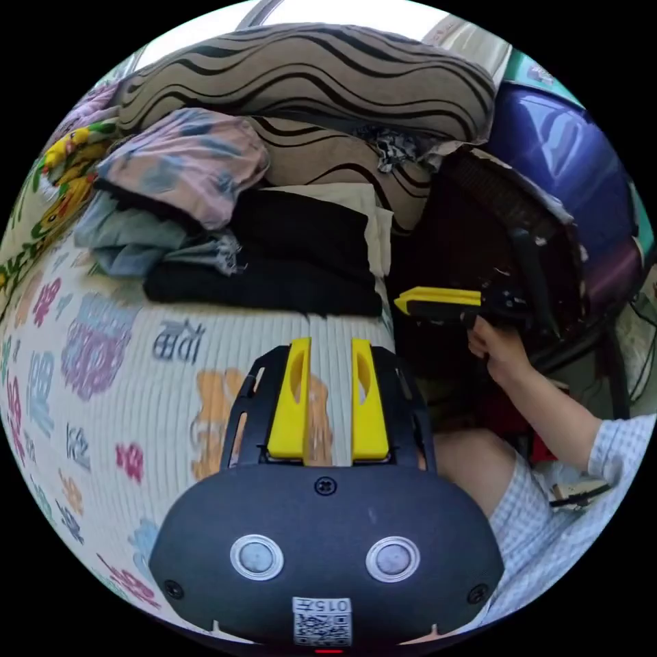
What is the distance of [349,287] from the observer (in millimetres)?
229

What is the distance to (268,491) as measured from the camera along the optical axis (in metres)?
0.043
